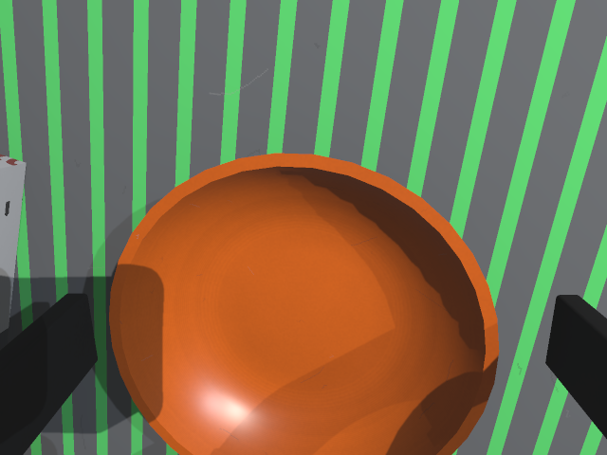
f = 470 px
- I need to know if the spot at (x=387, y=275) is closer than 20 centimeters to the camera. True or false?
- True
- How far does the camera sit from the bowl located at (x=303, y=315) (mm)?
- 136 millimeters
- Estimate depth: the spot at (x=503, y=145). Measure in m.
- 0.119 meters
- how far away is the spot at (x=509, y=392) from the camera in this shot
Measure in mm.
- 138 millimeters
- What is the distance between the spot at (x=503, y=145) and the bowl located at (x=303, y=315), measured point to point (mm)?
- 71 millimeters
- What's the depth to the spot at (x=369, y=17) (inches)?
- 4.5 inches
